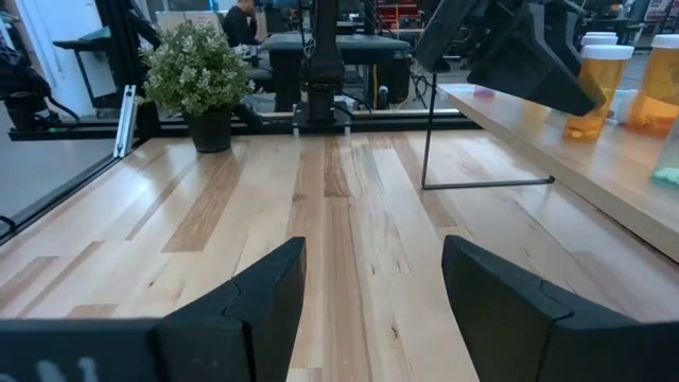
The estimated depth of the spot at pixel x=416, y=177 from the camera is 21.2 in.
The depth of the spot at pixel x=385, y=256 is 14.4 in.
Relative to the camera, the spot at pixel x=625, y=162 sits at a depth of 8.3 in.
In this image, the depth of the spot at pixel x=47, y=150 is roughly 26.2 in.
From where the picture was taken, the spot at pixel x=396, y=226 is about 16.4 in away.
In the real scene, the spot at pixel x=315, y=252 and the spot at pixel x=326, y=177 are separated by 7.4 in, point to point.
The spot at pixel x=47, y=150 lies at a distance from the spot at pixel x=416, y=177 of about 27.9 in.
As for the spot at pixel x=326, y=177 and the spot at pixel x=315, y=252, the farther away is the spot at pixel x=326, y=177.
